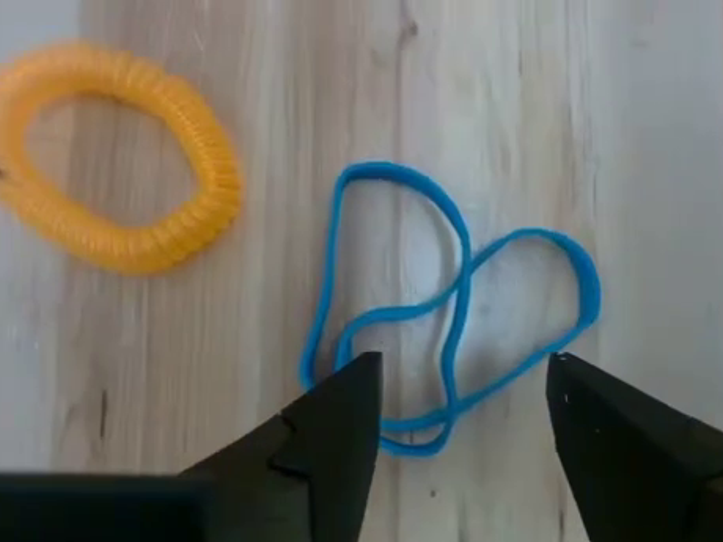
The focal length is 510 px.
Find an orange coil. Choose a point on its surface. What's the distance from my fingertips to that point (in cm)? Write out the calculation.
Where the fingertips would meet: at (466, 371), depth ≈ 10.9 cm
Orange coil: at (62, 71), depth ≈ 11.6 cm
Forward = object depth − fingertip depth = 11.6 − 10.9 = 0.7 cm
Right of the fingertips ≈ -9.2 cm
Down from the fingertips ≈ -6.7 cm
Total distance = √(forward² + right² + down²) = √(0.7² + (-9.2)² + (-6.7)²) = 11.4 cm
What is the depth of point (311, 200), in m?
0.127
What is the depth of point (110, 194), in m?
0.119
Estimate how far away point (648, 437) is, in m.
0.067
